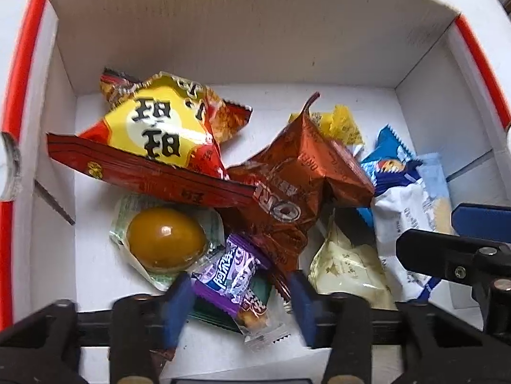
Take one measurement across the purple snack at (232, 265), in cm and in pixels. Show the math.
Actual span ≈ 3.9 cm
Opposite edges: (208, 302), (248, 242)
Span in pixels = √((248 − 208)² + (302 − 242)²) = 72 px
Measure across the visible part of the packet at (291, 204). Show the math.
Actual span ≈ 7.2 cm
Opposite edges: (250, 241), (350, 154)
Span in pixels = √((350 − 250)² + (241 − 154)²) = 133 px
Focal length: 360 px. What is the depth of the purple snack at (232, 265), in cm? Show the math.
Depth = focal length × actual span / span in pixels = 360 × 3.9 / 72 = 19.5 cm
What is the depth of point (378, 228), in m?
0.175
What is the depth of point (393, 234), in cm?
16.9
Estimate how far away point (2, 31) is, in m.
0.253
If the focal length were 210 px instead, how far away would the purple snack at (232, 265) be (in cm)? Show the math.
Depth = focal length × actual span / span in pixels = 210 × 3.9 / 72 = 11.4 cm
